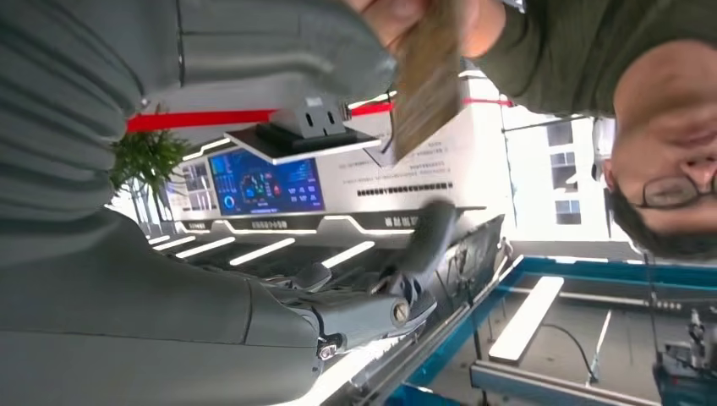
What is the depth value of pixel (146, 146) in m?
3.23 m or so.
